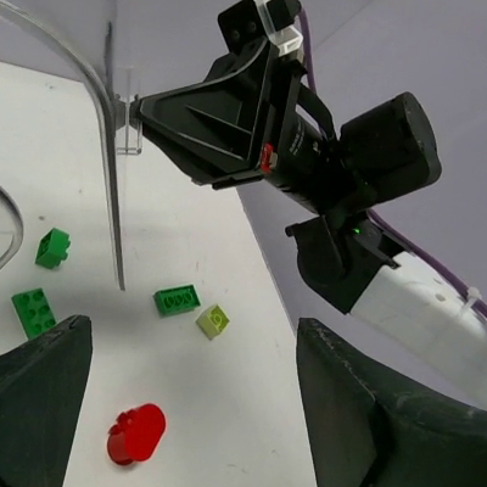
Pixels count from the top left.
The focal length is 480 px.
If the photo were mistakenly rotated 180 degrees and then flipped left-to-right, which side of centre would the green brick at (x=32, y=306) be on, left or right?
=> left
Scanning the picture right to left like Arabic text, which would you reach first, the green brick at (x=32, y=306) or the small red lego at (x=138, y=430)?
=> the small red lego
Should an alarm that triggers when the small red lego at (x=138, y=430) is left of the gripper in the camera view stay silent?
=> no
